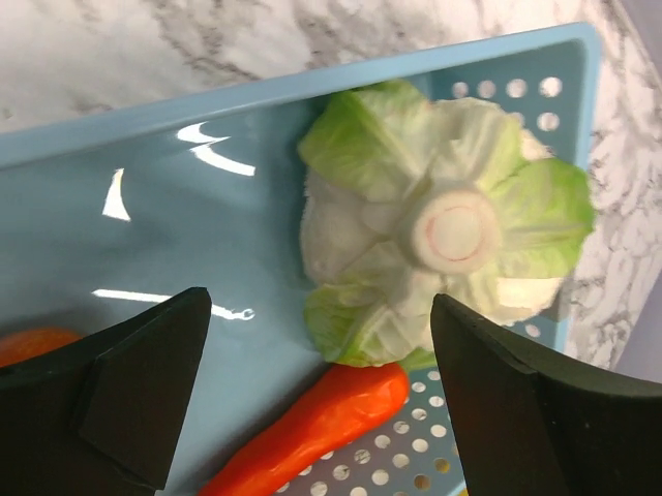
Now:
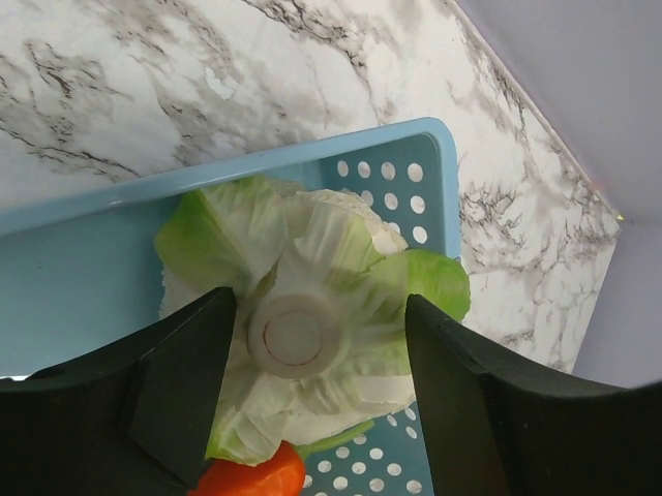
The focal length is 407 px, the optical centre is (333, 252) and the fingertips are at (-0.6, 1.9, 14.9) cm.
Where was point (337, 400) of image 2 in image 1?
[480, 301]
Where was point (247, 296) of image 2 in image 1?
[404, 196]
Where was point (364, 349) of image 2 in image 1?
[512, 250]
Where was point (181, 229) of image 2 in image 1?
[330, 134]
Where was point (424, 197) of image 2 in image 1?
[557, 114]
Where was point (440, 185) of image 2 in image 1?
[579, 99]
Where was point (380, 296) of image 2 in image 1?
[527, 199]
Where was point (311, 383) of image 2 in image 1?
[458, 283]
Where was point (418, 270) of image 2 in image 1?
[558, 177]
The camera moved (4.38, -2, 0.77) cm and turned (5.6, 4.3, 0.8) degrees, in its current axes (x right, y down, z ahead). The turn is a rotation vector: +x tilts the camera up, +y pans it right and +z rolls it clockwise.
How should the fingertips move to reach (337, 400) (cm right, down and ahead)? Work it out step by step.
Match in image 1: (480, 301)
Lens distortion: small
Corrected for the turn = (480, 301) rotated by (-5.6, -4.3, -0.8) degrees = (449, 338)
Disparity in x = 449 − 337 = 112 px
Pixels from centre = 449 − 333 = 116 px
Depth = (focal length × move right − pixels from centre × move ahead) / disparity = (407 × 4.38 − 116 × 0.77) / 112 = (1782.66 − 89.32) / 112 = 1693.34 / 112 = 15.1 cm
Right of the camera = (x − centre x) × depth / focal length = (337 − 333) × 15.1 / 407 = 0.1 cm
Down from the camera = (y − centre y) × depth / focal length = (400 − 252) × 15.1 / 407 = 5.5 cm
From the fingertips = (right, down, depth) − fingertips = (0.1, 5.5, 15.1) − (-0.6, 1.9, 14.9) = (0.7, 3.6, 0.2) cm
Between the fingers? no
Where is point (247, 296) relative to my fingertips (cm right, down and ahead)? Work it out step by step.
Match in image 1: (404, 196)
Lens distortion: small
Corrected for the turn = (404, 196) rotated by (-5.6, -4.3, -0.8) degrees = (372, 236)
Disparity in x = 372 − 247 = 125 px
Pixels from centre = 372 − 333 = 39 px
Depth = (focal length × move right − pixels from centre × move ahead) / disparity = (407 × 4.38 − 39 × 0.77) / 125 = (1782.66 − 30.03) / 125 = 1752.63 / 125 = 14.0 cm
Right of the camera = (x − centre x) × depth / focal length = (247 − 333) × 14.0 / 407 = -3.0 cm
Down from the camera = (y − centre y) × depth / focal length = (296 − 252) × 14.0 / 407 = 1.5 cm
From the fingertips = (right, down, depth) − fingertips = (-3.0, 1.5, 14.0) − (-0.6, 1.9, 14.9) = (-2.4, -0.4, -0.9) cm
Between the fingers? maybe
